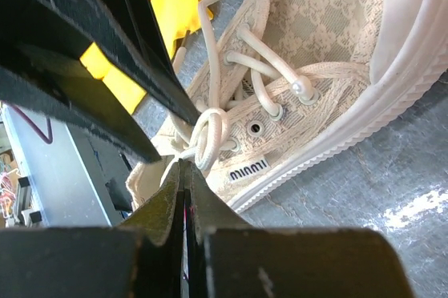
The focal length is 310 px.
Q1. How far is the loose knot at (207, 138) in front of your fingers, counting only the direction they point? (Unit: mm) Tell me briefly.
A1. 9 mm more.

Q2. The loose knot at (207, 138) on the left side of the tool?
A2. no

